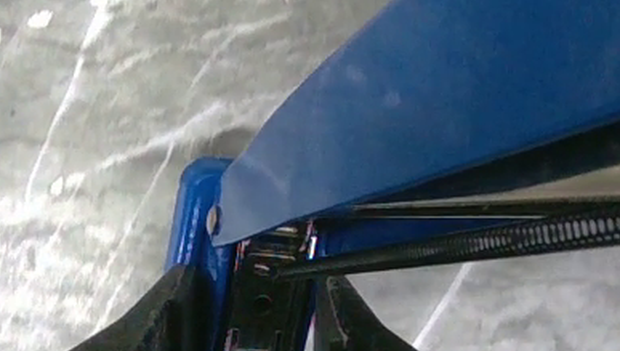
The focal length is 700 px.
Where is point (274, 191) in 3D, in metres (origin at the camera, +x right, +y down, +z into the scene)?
(-0.006, 0.003, 0.106)

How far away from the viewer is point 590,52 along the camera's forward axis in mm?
58

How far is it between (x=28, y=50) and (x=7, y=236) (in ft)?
0.142

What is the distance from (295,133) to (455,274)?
9.5cm

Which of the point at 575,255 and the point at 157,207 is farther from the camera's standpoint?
the point at 575,255

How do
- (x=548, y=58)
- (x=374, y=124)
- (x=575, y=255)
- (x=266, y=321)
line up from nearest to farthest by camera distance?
(x=548, y=58)
(x=374, y=124)
(x=266, y=321)
(x=575, y=255)

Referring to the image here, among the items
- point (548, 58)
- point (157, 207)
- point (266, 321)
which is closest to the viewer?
point (548, 58)

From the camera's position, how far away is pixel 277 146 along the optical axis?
104mm

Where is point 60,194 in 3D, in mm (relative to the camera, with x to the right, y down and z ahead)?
(-58, 4, 158)

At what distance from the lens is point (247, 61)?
0.157 m

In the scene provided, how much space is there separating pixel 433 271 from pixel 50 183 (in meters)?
0.096

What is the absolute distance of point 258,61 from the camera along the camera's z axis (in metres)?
0.157

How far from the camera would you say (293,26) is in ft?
0.513

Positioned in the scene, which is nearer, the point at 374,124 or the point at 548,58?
the point at 548,58

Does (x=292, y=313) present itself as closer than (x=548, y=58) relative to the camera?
No

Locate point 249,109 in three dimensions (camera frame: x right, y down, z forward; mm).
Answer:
(-14, -15, 160)

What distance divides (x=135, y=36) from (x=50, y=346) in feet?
0.258

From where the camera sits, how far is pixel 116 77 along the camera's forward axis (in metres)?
0.153

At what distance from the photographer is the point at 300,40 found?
0.516 ft

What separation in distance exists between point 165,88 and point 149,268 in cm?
4.3

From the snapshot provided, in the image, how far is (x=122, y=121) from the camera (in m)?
0.156

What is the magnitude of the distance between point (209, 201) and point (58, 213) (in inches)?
1.53

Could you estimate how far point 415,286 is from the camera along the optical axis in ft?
0.584
